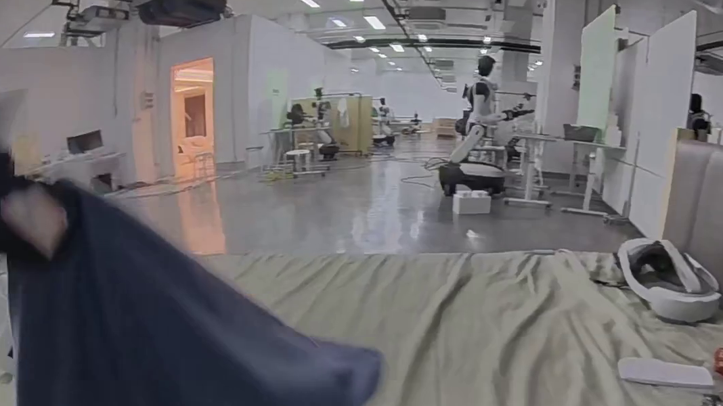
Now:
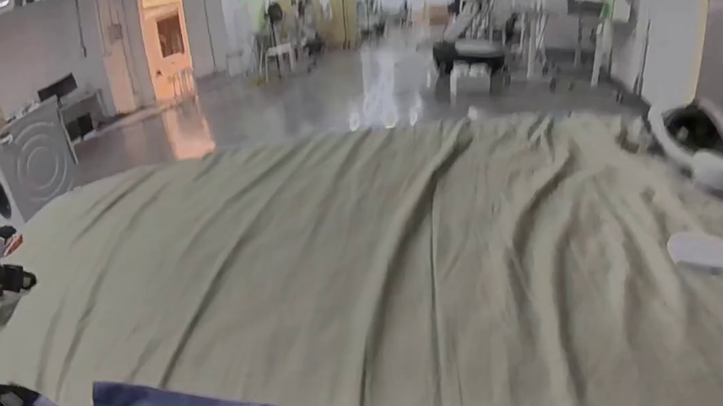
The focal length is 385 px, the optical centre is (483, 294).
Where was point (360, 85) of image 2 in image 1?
[368, 195]
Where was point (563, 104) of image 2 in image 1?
[555, 229]
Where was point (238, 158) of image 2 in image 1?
[272, 267]
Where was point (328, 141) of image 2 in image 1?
[351, 264]
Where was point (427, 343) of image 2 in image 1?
out of view
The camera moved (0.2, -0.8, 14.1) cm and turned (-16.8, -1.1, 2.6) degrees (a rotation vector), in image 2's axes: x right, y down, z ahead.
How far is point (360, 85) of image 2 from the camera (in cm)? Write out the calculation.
In image 1: (368, 195)
Lens distortion: too large to triangulate
Depth by eye ~ 314.0 cm
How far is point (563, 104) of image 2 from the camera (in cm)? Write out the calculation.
In image 1: (555, 229)
Lens distortion: too large to triangulate
Depth by eye ~ 253.3 cm
